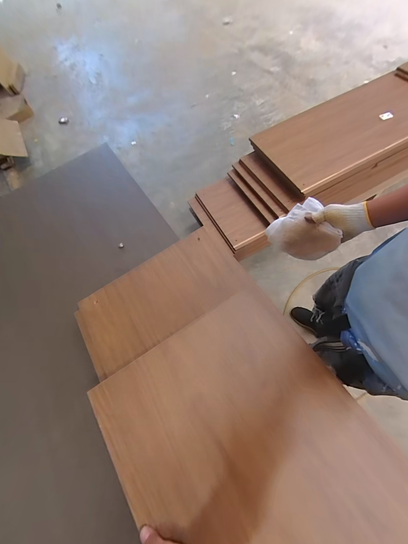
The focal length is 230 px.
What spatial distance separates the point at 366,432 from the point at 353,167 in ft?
3.657

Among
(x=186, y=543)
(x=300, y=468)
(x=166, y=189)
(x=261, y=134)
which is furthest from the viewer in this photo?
(x=166, y=189)

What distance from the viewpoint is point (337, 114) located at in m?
1.233

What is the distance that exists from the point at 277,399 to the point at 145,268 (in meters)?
0.495

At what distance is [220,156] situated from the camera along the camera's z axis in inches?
71.74

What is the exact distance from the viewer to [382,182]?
4.705ft

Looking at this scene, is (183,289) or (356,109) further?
(356,109)

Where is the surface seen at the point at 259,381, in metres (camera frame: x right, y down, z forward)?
(0.132, 0.260, 0.542)

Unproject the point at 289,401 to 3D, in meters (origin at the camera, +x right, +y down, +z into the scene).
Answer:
(0.195, 0.295, 0.520)

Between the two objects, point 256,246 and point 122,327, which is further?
point 256,246

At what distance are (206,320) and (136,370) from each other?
20.5 cm

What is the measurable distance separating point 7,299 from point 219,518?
93.4cm

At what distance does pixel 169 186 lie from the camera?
1.759 m

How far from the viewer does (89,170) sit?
3.385 ft

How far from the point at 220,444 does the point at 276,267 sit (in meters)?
1.105

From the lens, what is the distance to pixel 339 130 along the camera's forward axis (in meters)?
1.190

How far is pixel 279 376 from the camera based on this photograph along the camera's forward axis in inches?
21.36

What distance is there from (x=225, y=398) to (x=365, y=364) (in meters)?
0.301

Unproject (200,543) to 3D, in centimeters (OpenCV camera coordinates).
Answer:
(-0.6, 46.3, 38.9)

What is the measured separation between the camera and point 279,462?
0.462 m

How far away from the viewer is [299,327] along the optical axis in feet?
4.055

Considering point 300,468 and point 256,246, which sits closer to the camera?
point 300,468

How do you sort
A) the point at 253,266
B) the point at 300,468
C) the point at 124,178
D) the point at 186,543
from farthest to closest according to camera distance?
the point at 253,266 > the point at 124,178 > the point at 300,468 > the point at 186,543
